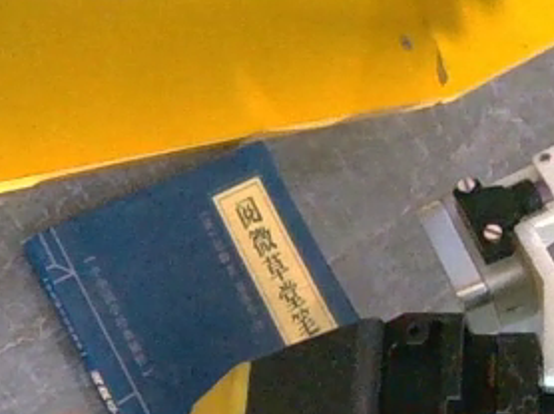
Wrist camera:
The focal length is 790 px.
The image puts the spot at (291, 209) at a depth of 37 centimeters.
The actual distance between the spot at (130, 333) and the spot at (158, 303) is close to 2 centimeters.
The camera sees the spot at (158, 303) at a depth of 30 centimeters.
